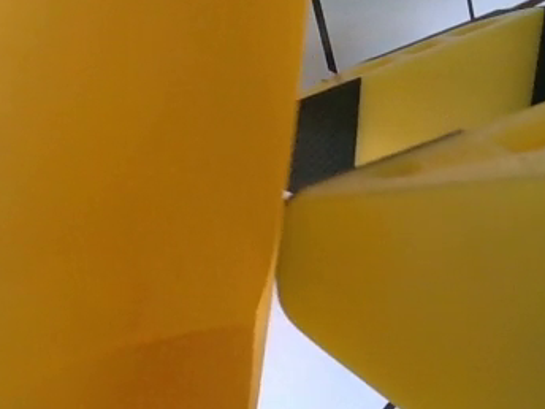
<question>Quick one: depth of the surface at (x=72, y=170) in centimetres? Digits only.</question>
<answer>11.7</answer>
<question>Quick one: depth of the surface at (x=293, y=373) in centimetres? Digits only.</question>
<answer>16.9</answer>
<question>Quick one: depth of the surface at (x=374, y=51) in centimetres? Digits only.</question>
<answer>20.3</answer>
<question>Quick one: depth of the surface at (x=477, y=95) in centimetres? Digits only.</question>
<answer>13.6</answer>
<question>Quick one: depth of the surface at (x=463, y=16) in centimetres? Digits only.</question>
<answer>25.2</answer>
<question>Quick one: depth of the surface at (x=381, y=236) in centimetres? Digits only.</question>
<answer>6.3</answer>
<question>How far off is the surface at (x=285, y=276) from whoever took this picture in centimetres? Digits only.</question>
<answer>7.4</answer>
